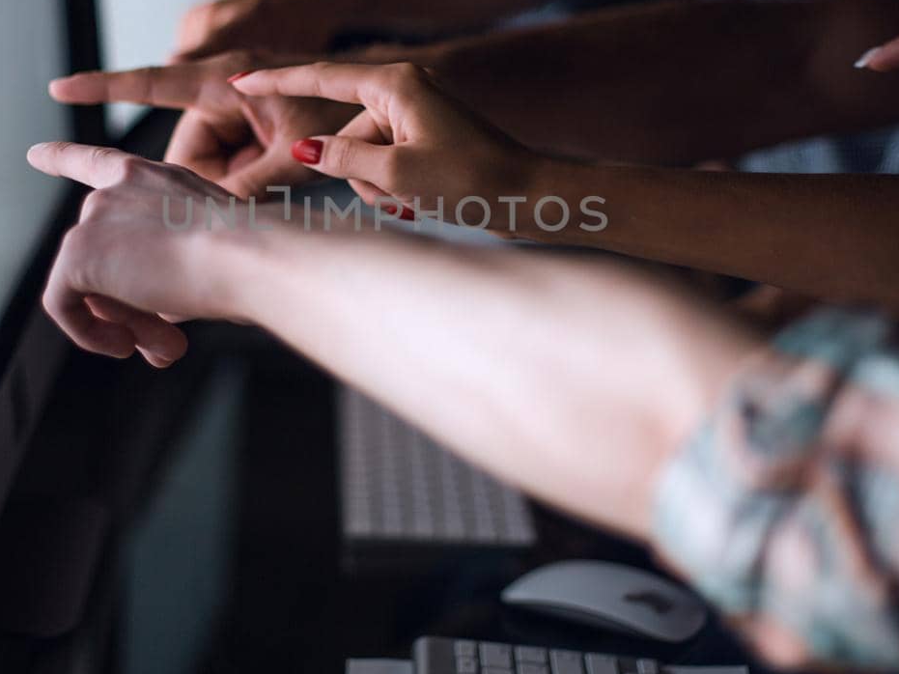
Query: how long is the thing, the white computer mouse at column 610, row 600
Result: Roughly 10.5 centimetres at its longest.
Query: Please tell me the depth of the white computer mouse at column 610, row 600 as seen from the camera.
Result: It's roughly 80.7 centimetres from the lens.
